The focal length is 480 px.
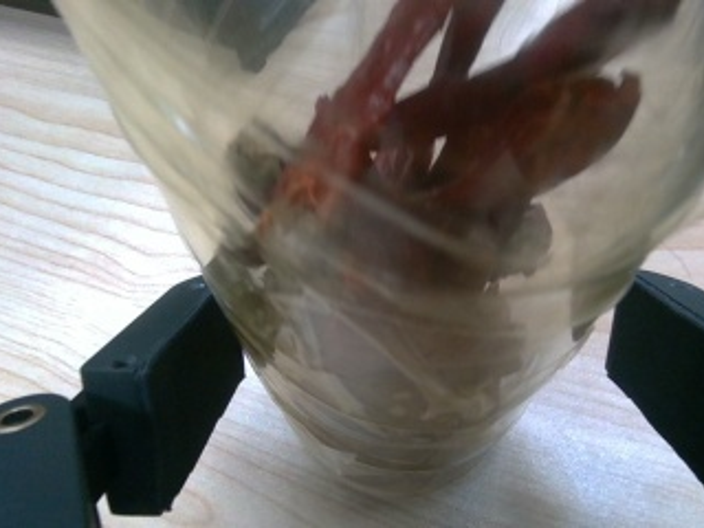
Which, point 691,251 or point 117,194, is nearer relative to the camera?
point 691,251

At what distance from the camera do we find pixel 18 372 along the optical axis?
0.148 meters

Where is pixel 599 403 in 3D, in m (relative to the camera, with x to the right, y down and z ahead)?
(0.070, 0.040, 0.131)

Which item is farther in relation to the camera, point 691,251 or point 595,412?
point 691,251

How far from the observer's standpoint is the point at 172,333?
0.074 metres

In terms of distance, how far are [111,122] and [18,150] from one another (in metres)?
0.037

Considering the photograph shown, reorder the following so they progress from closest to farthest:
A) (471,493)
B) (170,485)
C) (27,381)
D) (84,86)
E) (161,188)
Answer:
1. (170,485)
2. (471,493)
3. (27,381)
4. (161,188)
5. (84,86)

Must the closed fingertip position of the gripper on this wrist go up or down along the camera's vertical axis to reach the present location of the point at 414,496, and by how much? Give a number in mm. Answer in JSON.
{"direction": "down", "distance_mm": 53}

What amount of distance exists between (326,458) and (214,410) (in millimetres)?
43

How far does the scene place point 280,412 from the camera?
0.136 meters

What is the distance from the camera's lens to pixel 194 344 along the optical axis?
7.9cm

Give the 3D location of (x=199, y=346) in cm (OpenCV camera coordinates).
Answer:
(-2.5, 1.4, 8.1)

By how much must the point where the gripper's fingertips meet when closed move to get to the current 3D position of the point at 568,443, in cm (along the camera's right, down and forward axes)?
(4.2, 4.2, 1.4)

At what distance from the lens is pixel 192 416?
0.078 m

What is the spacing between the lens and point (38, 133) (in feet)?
0.686

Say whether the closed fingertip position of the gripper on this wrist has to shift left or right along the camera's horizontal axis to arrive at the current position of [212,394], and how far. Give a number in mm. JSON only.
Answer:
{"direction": "left", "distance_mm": 41}

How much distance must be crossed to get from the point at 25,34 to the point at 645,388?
30.9cm

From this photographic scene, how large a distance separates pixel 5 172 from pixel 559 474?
224 millimetres

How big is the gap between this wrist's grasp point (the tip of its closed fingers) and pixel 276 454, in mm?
61

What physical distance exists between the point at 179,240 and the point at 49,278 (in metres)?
0.043

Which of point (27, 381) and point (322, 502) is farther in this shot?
point (27, 381)

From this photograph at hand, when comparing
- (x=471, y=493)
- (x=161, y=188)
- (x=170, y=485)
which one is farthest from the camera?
(x=161, y=188)

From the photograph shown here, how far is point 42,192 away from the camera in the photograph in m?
0.189

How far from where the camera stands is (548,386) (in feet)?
0.443

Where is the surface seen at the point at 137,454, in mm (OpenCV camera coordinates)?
(-30, 26, 68)

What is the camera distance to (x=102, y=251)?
172mm
